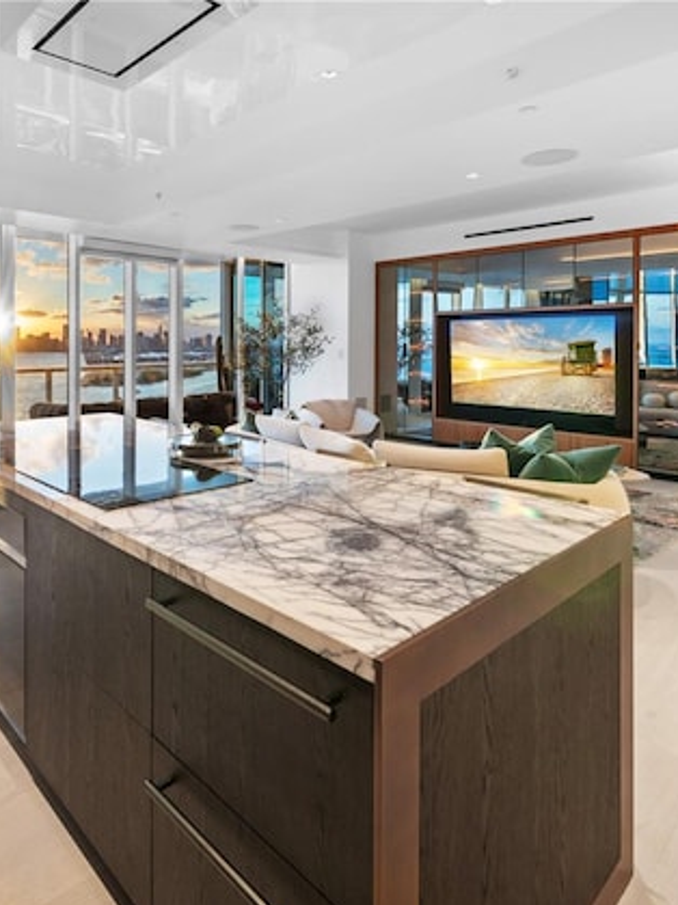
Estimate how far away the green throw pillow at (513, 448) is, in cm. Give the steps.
Endpoints: (479, 446), (556, 441)
Physical size ~ 37.1 cm
Size in the image = sqrt((556 - 479)**2 + (446 - 441)**2) = 77 px
Focal length ~ 670 px
Distance from the camera = focal length * physical size / size in the image = 670 * 37.1 / 77 = 322.8 cm
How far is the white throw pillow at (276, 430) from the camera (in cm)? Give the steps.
Endpoints: (256, 425), (299, 434)
Physical size ~ 28.9 cm
Size in the image = sqrt((299 - 256)**2 + (434 - 425)**2) = 44 px
Distance from the camera = focal length * physical size / size in the image = 670 * 28.9 / 44 = 440.1 cm
